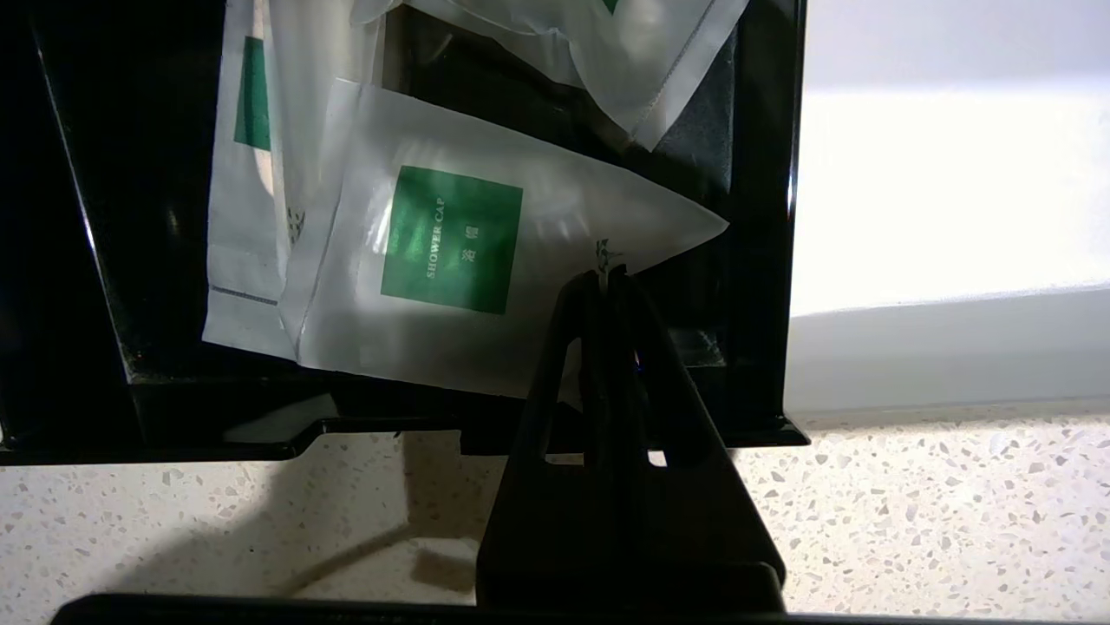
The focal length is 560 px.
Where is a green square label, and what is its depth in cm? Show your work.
Location: (456, 211)
Opposite edges: (440, 304), (462, 175)
Span in pixels = √((462 − 440)² + (304 − 175)²) = 131 px
Actual span ≈ 3.4 cm
Depth = focal length × actual span / span in pixels = 560 × 3.4 / 131 = 14.5 cm
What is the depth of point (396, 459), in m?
0.205
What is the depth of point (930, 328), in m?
0.280
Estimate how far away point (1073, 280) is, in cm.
30.0
